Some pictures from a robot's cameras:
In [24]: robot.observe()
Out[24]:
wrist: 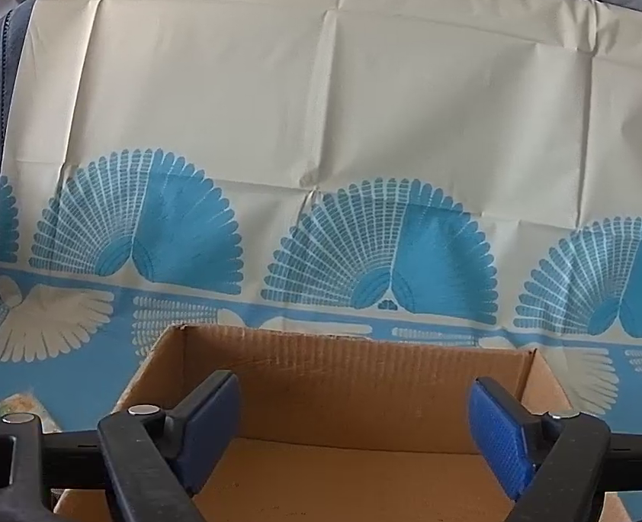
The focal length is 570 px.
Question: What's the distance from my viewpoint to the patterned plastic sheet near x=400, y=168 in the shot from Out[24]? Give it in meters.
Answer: 0.645 m from the camera.

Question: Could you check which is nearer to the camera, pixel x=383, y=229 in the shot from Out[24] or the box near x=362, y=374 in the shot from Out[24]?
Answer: It looks like the box near x=362, y=374 in the shot from Out[24] is nearer.

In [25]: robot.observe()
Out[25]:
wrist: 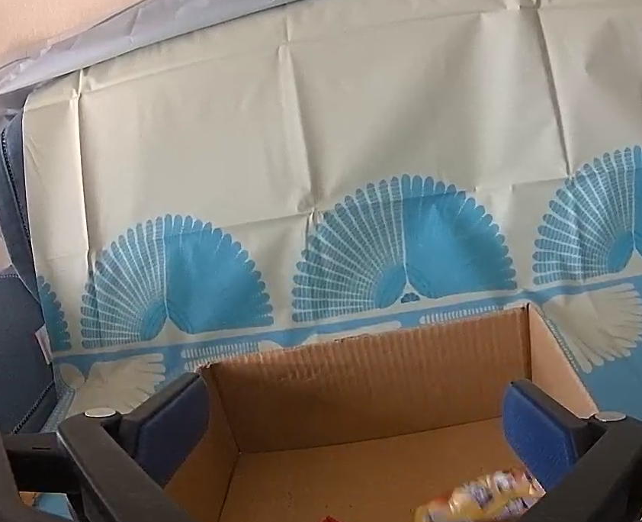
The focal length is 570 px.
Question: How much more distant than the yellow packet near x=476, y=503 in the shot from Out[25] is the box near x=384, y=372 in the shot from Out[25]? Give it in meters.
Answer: Something like 0.108 m.

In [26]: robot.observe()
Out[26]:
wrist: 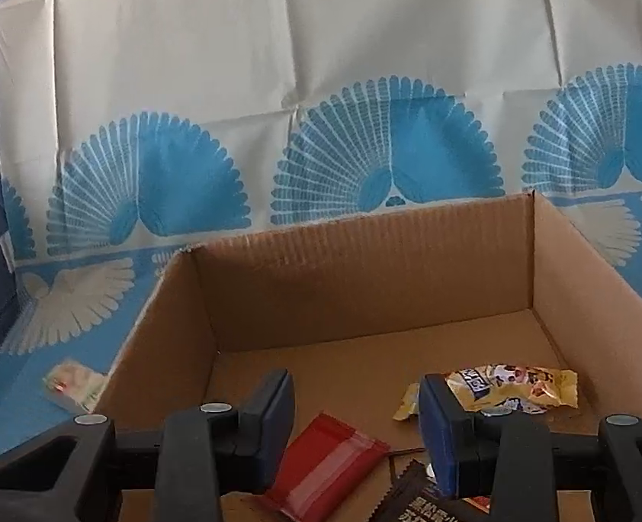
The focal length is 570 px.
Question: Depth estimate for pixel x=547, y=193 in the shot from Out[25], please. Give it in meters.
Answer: About 0.656 m from the camera.

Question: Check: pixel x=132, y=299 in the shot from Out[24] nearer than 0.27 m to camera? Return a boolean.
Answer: False

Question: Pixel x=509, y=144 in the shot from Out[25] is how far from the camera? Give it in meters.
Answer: Looks like 0.661 m.

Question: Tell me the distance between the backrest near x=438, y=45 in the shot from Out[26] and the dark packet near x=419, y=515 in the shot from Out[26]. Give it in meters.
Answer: approx 0.542 m

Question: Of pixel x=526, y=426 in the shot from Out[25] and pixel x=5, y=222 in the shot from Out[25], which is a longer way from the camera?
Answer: The farther one is pixel x=5, y=222 in the shot from Out[25].

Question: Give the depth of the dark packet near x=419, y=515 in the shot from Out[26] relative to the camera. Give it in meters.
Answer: Looks like 0.256 m.

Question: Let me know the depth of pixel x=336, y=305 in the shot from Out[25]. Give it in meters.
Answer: Approximately 0.693 m.

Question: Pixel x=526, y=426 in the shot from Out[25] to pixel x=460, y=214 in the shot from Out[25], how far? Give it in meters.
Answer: approx 0.591 m

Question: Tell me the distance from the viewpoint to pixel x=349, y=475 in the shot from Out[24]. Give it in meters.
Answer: It's about 0.419 m away.

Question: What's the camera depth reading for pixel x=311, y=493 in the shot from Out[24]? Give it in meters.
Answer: I'd estimate 0.398 m.

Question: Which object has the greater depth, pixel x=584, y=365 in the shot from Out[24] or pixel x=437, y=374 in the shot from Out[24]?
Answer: Pixel x=584, y=365 in the shot from Out[24] is deeper.

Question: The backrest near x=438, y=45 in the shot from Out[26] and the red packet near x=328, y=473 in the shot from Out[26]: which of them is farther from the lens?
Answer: The backrest is more distant.

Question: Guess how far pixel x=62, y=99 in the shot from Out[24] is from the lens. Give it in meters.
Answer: Its depth is about 0.642 m.

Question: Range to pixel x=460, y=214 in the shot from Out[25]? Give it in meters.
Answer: It's roughly 0.680 m from the lens.

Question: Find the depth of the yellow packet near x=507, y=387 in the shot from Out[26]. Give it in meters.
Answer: It's about 0.328 m away.

